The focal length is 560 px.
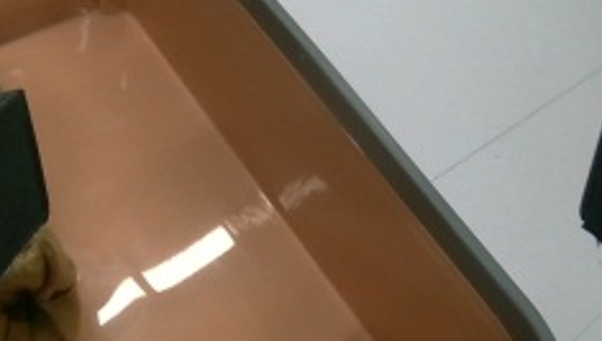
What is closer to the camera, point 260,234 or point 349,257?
point 349,257

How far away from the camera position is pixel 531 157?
0.951 feet

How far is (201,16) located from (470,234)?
0.131 m

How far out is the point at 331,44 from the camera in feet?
0.966

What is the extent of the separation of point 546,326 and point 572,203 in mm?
150

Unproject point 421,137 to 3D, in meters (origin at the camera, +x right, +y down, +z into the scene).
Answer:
(0.060, -0.017, 0.281)

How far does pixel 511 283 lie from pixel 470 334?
28 mm

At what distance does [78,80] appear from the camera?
0.821 ft

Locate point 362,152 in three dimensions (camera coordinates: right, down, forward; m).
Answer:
(0.019, -0.006, 0.178)

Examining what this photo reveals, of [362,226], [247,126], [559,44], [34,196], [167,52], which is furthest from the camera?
[559,44]

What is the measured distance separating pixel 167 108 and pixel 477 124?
0.157m

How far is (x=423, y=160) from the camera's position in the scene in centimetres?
27.5

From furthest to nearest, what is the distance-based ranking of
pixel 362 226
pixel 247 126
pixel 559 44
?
pixel 559 44
pixel 247 126
pixel 362 226

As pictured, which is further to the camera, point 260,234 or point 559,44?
point 559,44

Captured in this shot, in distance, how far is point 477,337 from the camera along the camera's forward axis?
0.172m

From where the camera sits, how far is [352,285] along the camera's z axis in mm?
222

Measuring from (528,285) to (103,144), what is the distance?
0.201 metres

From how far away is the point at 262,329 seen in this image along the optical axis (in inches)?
8.71

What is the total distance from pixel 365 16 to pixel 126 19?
12.8cm

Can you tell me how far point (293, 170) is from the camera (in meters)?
0.218

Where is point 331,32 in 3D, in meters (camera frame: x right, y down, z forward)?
(0.016, -0.074, 0.299)

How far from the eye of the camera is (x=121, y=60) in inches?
10.25

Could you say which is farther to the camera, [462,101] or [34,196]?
[462,101]
